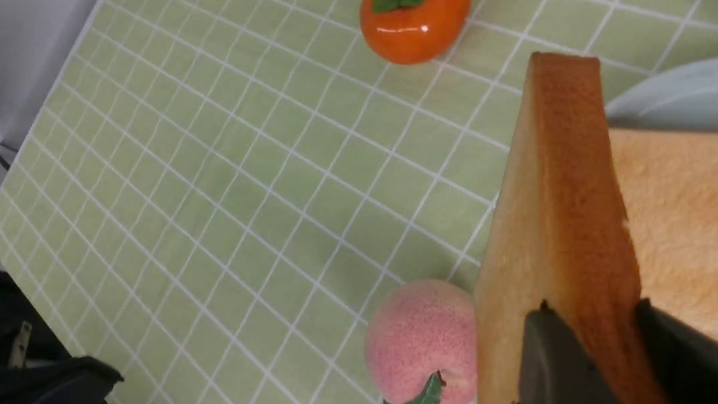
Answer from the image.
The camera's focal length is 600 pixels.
From where the picture was taken, point (269,282) is about 20.1 in away.
Straight-line distance, point (655,376) to point (217,265): 19.3 in.
Of point (655,376) and point (332,80), the shallower in depth is point (655,376).
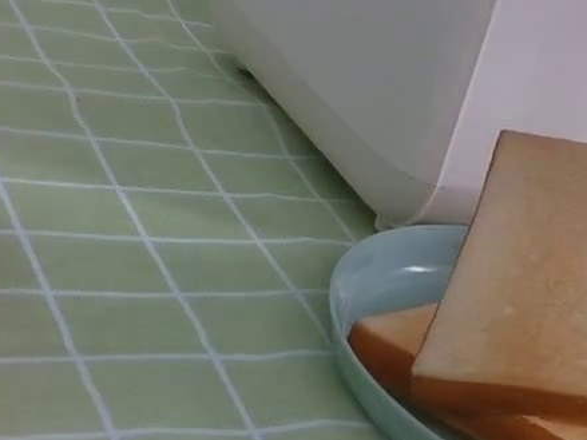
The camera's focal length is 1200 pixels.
From where the picture was taken, point (365,400) is about 16.1 in away.
Straight-line distance, point (507,273) to point (145,363): 5.0 in.
Of point (534,39) and point (507,273), the shallower in depth is point (507,273).
